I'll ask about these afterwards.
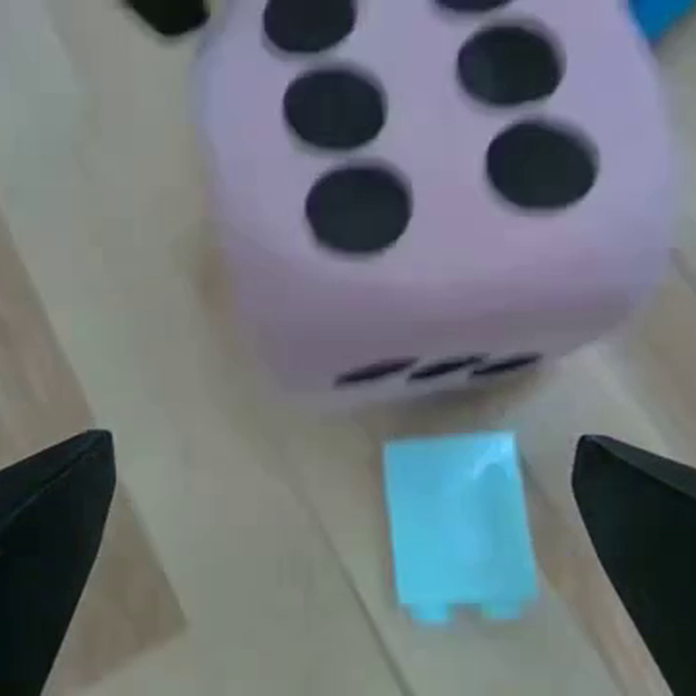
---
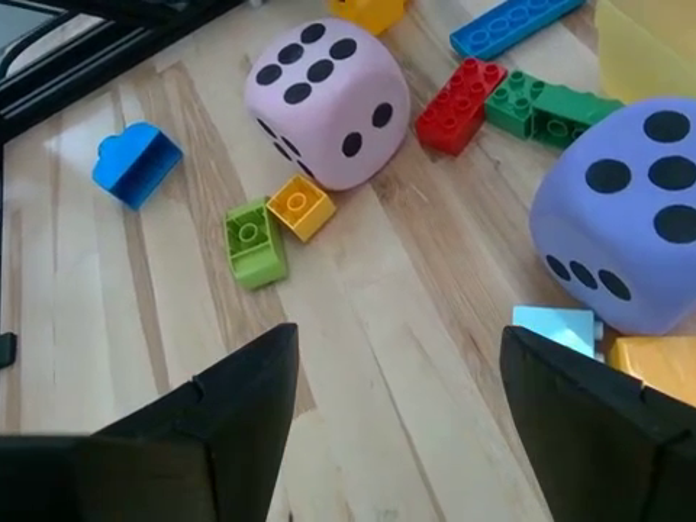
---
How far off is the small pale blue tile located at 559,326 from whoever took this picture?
23.6cm
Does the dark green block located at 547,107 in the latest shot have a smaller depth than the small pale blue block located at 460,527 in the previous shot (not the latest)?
no
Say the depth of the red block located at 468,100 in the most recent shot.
30.7cm
